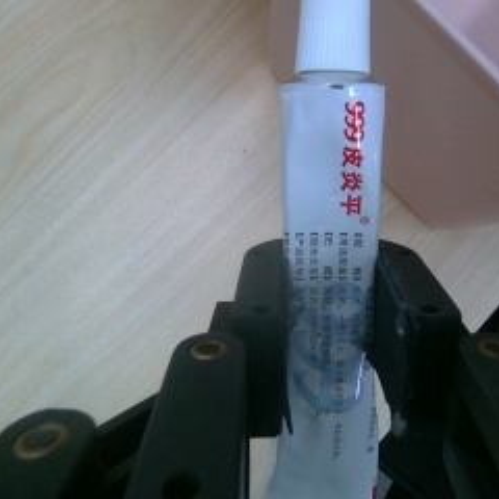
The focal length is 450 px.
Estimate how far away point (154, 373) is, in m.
0.232
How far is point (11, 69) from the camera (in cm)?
22.7
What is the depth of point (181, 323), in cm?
23.5
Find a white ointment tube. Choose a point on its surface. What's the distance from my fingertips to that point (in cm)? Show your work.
Where the fingertips would meet: at (323, 279), depth ~ 11.4 cm
White ointment tube: at (333, 208), depth ~ 9.3 cm
Ahead = object depth - fingertip depth = 9.3 - 11.4 = -2.1 cm
Right of the fingertips ~ 0.0 cm
Down from the fingertips ~ -1.6 cm
Total distance = sqrt(ahead**2 + right**2 + down**2) = sqrt((-2.1)**2 + 0.0**2 + (-1.6)**2) = 2.6 cm
